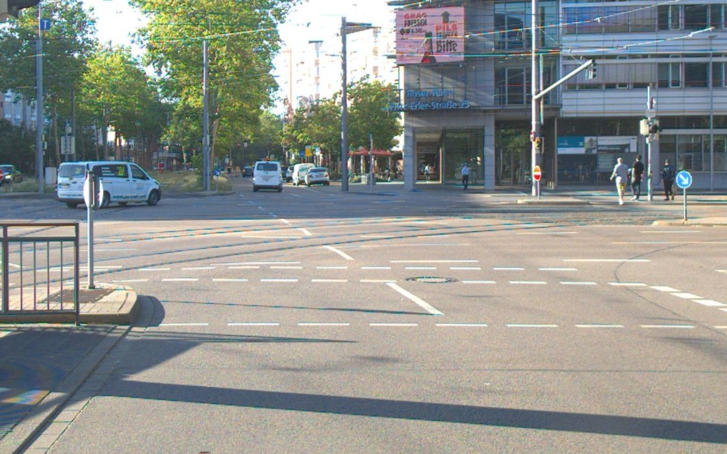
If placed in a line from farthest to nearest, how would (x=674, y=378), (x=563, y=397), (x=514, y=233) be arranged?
(x=514, y=233) > (x=674, y=378) > (x=563, y=397)

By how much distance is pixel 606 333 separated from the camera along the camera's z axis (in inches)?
387

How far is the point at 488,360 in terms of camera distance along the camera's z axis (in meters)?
8.42

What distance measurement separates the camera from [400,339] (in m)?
9.30

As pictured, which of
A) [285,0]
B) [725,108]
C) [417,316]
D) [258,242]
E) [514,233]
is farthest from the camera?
[285,0]

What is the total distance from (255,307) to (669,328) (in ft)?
14.4

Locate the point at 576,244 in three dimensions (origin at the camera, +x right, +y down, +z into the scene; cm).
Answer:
(421, 32, 2034)

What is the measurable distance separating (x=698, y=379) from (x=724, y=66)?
2239 inches

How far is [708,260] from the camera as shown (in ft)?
57.8

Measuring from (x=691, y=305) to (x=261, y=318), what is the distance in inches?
200

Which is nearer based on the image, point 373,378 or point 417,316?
point 373,378

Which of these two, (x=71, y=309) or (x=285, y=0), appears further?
(x=285, y=0)

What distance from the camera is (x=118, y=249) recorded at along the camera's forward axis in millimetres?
19662

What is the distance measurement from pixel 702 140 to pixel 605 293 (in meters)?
51.7

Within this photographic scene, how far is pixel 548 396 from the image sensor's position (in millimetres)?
7293

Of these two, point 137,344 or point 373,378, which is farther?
point 137,344

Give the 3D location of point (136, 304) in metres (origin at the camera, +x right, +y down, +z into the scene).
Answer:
(-2.41, 0.78, 10.63)

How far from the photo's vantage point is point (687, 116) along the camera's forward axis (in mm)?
61626

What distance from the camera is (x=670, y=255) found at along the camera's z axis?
18268 millimetres

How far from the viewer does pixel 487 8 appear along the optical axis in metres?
62.8

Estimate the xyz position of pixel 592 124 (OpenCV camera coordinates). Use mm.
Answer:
(14168, -6074, 63054)

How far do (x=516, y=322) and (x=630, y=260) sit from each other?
7526 millimetres

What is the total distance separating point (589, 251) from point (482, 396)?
12.3m
